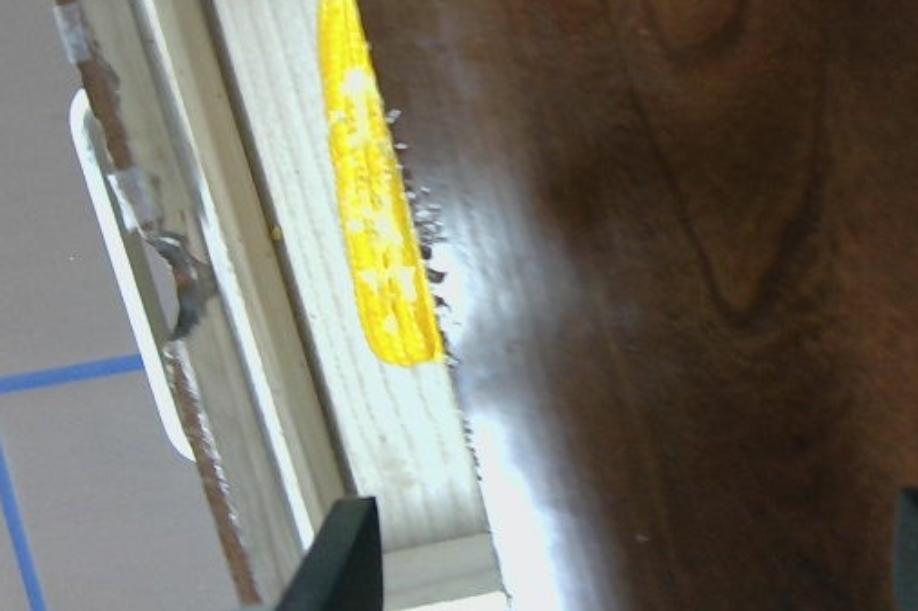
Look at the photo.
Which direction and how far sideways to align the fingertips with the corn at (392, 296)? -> Left: 8.0 cm.
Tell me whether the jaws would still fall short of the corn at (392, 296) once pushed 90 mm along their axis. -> Yes.
